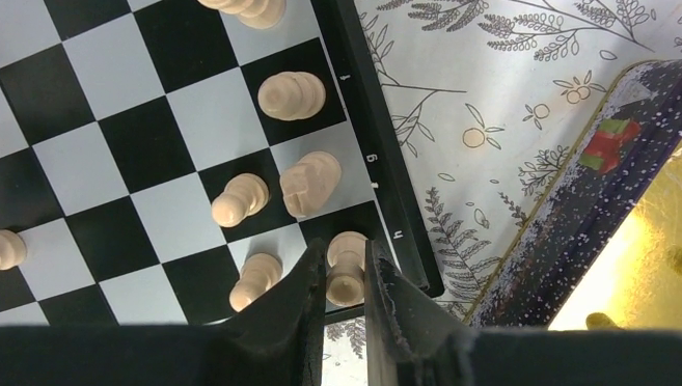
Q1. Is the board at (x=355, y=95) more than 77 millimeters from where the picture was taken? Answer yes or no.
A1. yes

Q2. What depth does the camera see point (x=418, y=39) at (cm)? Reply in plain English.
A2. The range from the camera to point (x=418, y=39) is 17.3 centimeters.

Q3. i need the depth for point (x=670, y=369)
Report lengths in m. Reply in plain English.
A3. From the lens, point (x=670, y=369) is about 0.031 meters away.

